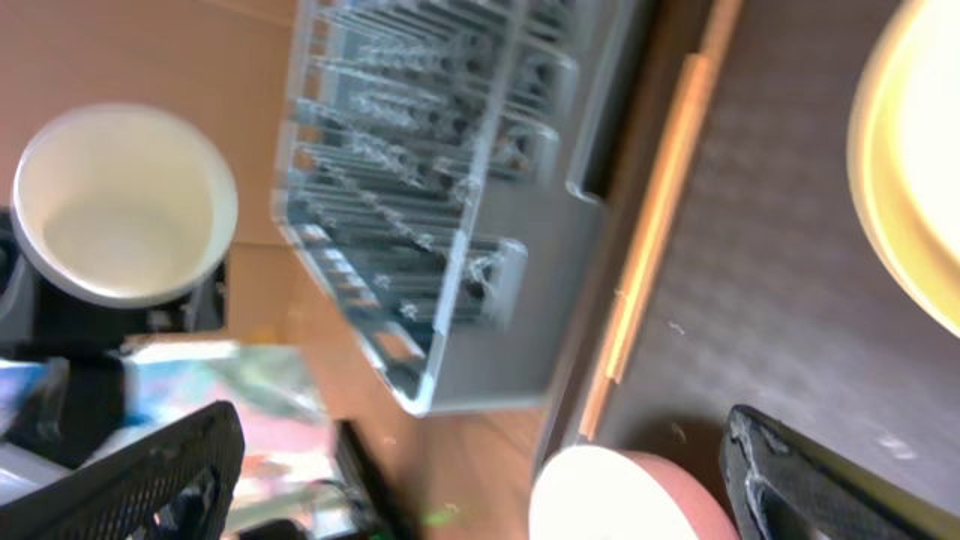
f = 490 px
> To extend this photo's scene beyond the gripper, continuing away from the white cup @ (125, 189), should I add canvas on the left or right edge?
right
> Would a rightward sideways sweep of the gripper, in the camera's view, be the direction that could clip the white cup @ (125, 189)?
no
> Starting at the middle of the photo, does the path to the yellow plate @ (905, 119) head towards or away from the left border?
away from
